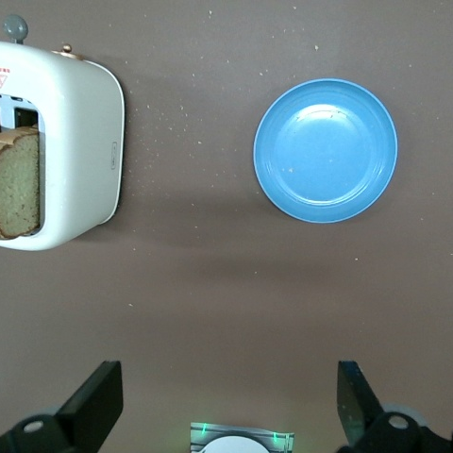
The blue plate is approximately 0.197 m in width.
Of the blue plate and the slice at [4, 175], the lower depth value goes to the slice.
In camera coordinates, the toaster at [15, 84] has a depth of 0.364 m.
